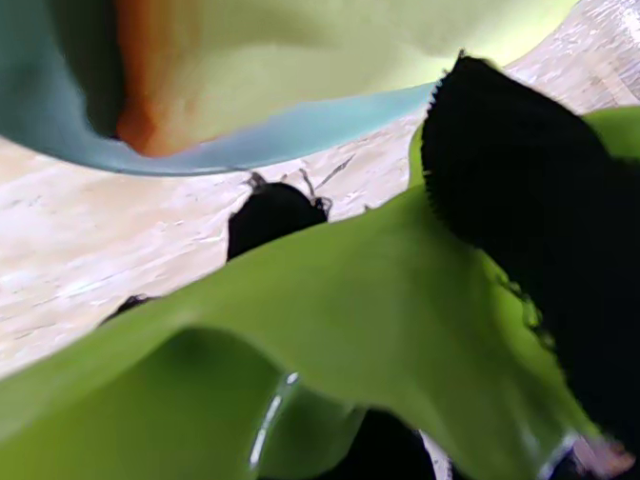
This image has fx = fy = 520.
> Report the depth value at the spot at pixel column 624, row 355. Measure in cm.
The depth is 5.1 cm.
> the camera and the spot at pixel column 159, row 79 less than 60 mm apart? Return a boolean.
false
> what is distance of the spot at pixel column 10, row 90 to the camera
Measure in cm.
Close to 9.3 cm.
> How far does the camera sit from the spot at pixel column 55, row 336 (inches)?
That's 12.6 in.
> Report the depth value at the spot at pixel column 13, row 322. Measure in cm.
The depth is 26.4 cm.
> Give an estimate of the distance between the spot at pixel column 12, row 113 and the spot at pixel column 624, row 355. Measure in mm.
Roughly 102 mm in a straight line.
